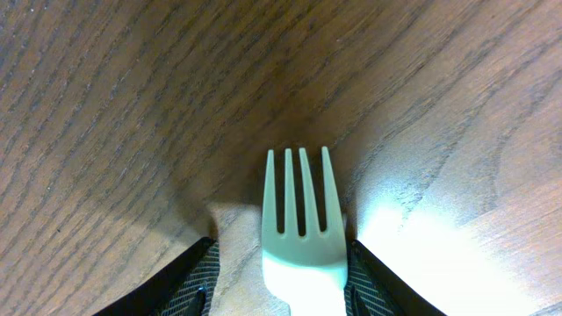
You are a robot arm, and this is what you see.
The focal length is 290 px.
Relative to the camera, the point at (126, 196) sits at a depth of 93 millimeters.
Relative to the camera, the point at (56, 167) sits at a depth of 90 millimeters.
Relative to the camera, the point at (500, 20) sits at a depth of 66 millimeters.
